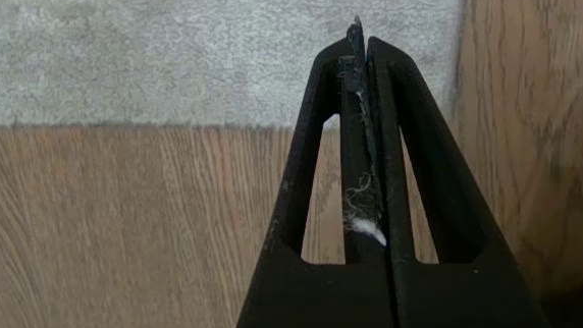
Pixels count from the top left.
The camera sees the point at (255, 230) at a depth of 56.6 centimetres.
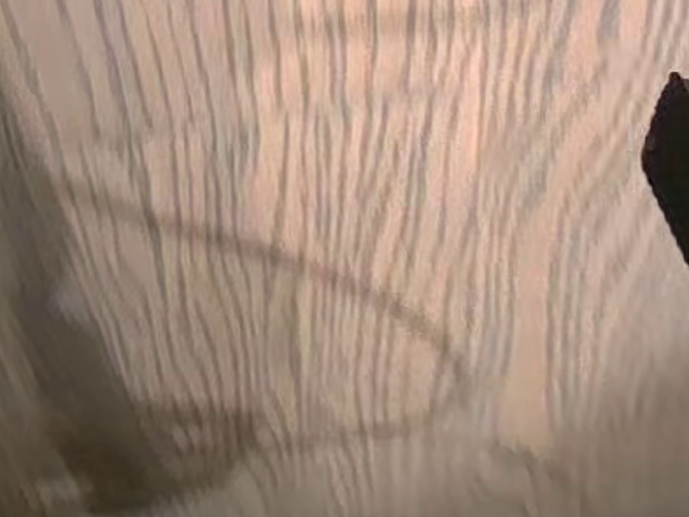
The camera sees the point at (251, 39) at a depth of 28.2 centimetres.
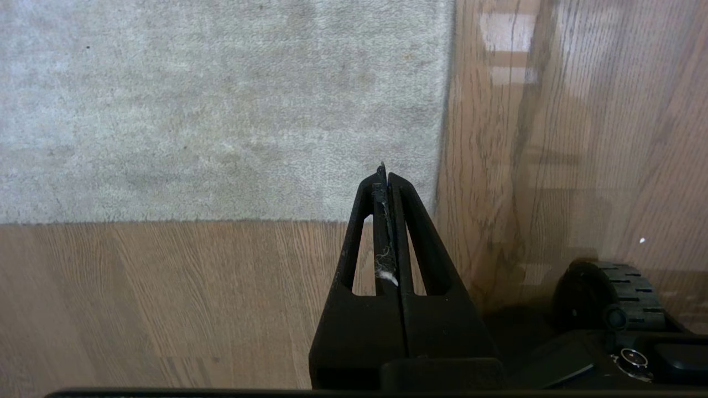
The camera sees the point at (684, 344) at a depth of 35.5 centimetres.
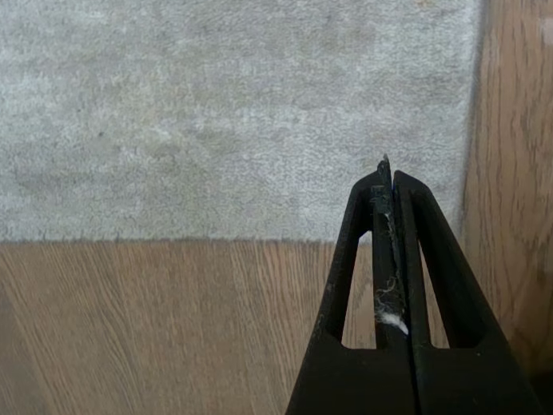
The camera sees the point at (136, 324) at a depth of 59.0 centimetres.
